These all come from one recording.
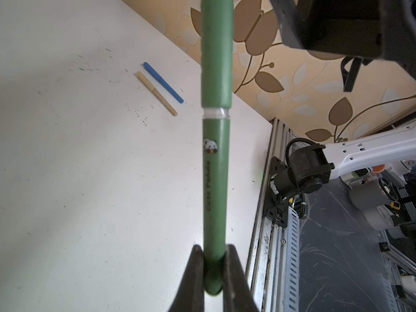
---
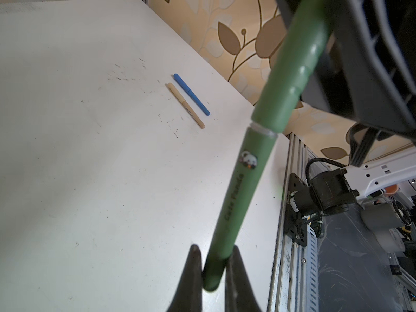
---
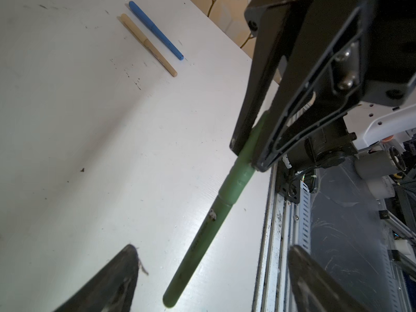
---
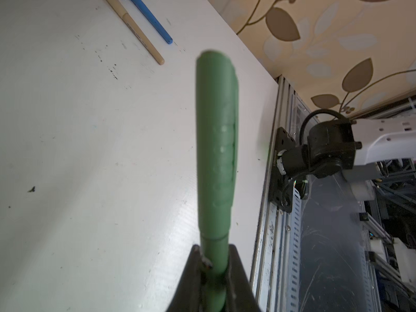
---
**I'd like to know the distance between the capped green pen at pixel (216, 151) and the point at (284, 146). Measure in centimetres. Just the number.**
42.0

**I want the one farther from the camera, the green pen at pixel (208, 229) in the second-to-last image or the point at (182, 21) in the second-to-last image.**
point at (182, 21) in the second-to-last image

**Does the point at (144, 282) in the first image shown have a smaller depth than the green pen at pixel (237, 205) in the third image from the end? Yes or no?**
No.

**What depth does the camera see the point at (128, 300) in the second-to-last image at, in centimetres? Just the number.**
8.4

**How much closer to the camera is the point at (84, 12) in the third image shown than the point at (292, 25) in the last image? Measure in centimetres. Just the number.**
15.6

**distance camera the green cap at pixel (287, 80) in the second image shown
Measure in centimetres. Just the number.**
5.2

